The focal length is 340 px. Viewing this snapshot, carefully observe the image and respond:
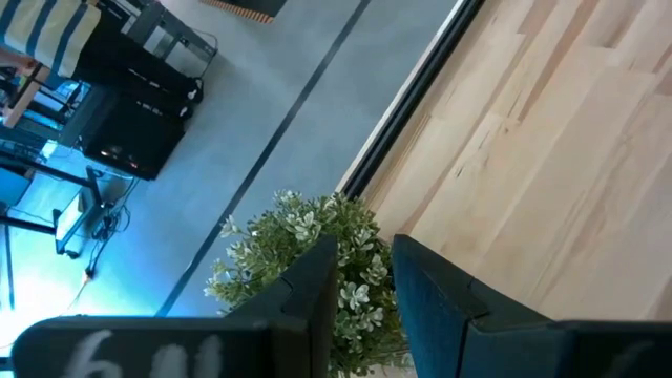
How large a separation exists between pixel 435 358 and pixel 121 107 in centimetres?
289.5

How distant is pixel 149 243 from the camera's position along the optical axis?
2401 mm

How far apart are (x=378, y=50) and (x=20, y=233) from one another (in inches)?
183.04

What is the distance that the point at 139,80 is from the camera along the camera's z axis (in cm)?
242.4

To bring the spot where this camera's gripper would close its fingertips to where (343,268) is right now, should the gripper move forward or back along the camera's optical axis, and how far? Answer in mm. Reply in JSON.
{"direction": "forward", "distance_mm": 133}

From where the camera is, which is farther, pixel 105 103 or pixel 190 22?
pixel 190 22

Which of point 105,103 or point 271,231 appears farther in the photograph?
point 105,103

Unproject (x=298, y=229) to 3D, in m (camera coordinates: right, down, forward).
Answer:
(-0.029, 0.027, 0.248)

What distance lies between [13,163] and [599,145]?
370.2 centimetres

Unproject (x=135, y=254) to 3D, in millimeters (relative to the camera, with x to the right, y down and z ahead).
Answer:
(-1471, 455, 2452)

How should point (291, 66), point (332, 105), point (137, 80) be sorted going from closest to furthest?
point (332, 105) → point (291, 66) → point (137, 80)

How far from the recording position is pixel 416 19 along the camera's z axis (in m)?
1.769

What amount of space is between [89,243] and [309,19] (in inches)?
102.18

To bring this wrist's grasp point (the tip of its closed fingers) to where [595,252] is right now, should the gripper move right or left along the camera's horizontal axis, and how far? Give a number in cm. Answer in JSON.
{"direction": "right", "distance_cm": 23.6}

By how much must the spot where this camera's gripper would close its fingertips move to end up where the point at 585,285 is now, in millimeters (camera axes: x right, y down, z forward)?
(223, 69, 208)

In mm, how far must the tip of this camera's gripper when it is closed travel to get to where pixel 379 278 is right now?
148

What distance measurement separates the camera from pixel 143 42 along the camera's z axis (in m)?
2.729

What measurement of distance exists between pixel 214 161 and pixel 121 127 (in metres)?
0.792

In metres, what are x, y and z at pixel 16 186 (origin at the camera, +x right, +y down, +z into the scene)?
(-3.674, -0.064, 3.837)

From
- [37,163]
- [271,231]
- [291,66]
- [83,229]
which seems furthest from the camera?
[83,229]

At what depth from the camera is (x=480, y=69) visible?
1.505ft

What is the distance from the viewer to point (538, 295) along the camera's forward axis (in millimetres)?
334

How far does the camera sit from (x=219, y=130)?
243.7 centimetres

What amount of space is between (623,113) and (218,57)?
3016 millimetres

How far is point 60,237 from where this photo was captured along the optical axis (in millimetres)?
2909

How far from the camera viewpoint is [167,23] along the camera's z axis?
109.11 inches

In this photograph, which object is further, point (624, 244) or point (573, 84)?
point (573, 84)
